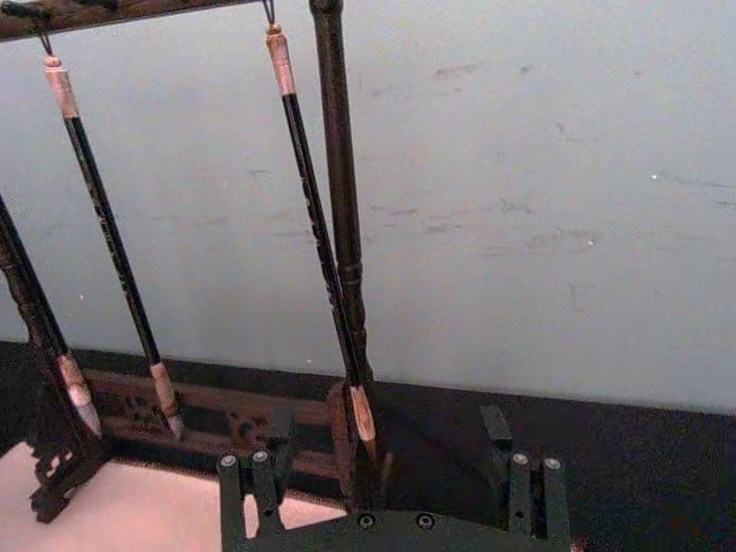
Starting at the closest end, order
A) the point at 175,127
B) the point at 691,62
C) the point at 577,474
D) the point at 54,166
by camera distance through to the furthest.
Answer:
the point at 691,62
the point at 577,474
the point at 175,127
the point at 54,166

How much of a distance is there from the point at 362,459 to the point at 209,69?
325 millimetres

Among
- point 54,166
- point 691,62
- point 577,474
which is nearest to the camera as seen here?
point 691,62

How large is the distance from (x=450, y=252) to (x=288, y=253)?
0.505ft

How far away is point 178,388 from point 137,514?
12.3 centimetres

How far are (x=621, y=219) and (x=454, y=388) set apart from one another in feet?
0.720

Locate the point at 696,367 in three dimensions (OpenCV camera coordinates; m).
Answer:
(0.280, 0.077, 0.379)

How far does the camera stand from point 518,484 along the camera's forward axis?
0.127m

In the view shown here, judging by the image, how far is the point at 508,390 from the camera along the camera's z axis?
44.0cm

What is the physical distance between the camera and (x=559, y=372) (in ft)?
1.363

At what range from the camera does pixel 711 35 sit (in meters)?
0.278

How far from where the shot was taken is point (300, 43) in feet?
1.127

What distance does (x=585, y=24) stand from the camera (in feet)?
0.957

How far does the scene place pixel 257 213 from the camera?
424 mm

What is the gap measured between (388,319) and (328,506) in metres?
0.173

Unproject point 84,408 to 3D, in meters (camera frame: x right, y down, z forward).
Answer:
(-0.210, 0.099, 0.336)

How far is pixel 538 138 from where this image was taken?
13.02 inches

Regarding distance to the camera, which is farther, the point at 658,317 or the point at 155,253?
the point at 155,253

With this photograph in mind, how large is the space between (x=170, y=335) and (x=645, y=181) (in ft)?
1.640

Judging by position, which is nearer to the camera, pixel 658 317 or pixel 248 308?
pixel 658 317

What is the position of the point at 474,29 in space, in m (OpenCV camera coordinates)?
(0.075, -0.170, 0.310)

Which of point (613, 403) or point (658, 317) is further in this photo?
point (613, 403)

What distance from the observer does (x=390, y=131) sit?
1.170 ft
